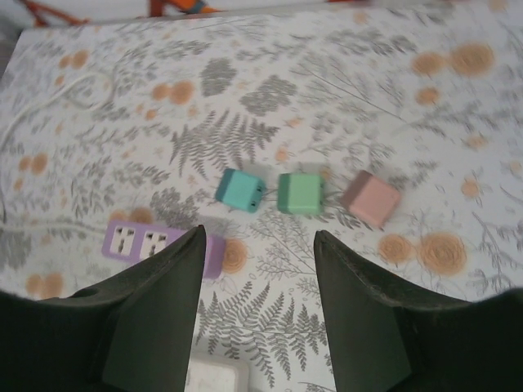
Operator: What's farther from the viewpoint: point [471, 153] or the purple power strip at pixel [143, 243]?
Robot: the purple power strip at pixel [143, 243]
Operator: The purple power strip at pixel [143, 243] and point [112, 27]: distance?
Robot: 16.7 inches
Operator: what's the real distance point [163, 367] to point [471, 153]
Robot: 12.9 inches
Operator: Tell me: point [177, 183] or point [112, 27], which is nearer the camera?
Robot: point [177, 183]
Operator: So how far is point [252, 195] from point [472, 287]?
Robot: 8.8 inches
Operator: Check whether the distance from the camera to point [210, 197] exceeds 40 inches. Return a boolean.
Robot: false
